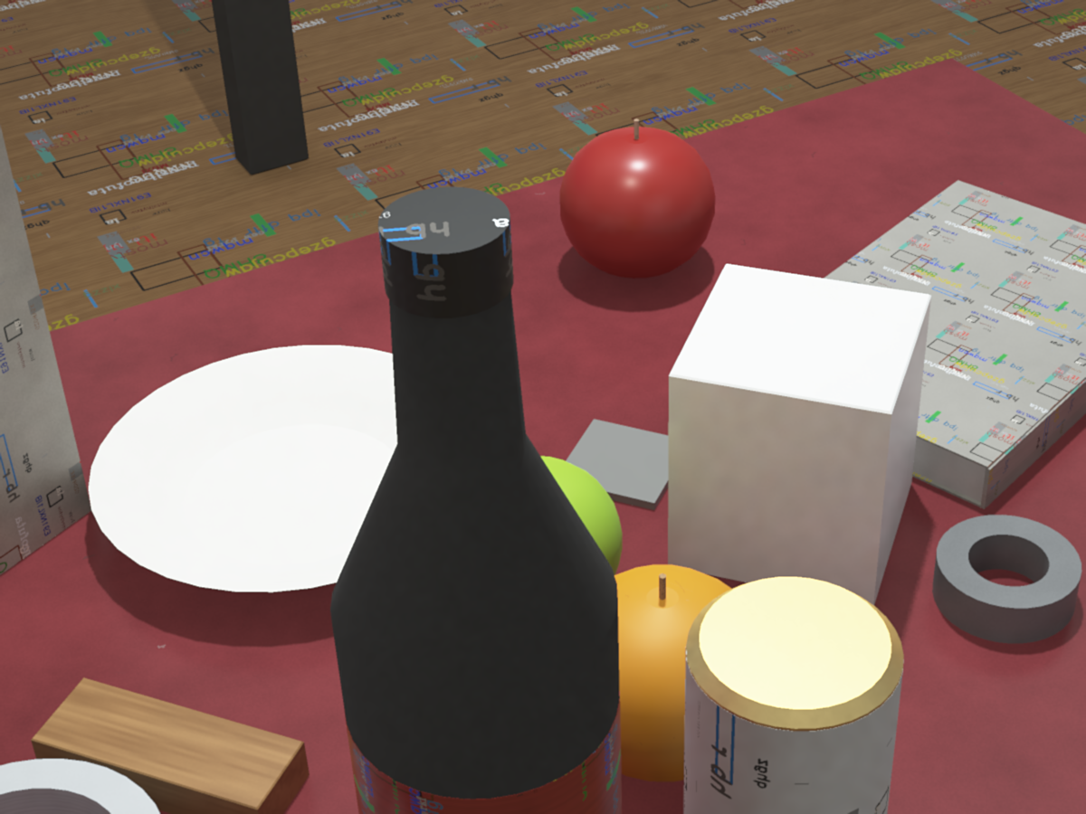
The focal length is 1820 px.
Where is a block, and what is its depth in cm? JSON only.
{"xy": [176, 752], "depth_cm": 66.7}
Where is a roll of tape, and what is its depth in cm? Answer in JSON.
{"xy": [999, 602], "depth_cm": 71.4}
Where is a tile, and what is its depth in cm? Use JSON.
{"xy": [624, 462], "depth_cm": 81.9}
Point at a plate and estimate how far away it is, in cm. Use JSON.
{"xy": [251, 468], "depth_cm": 82.6}
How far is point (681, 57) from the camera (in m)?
2.90
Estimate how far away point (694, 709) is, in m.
0.56
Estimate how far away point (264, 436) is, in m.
0.84
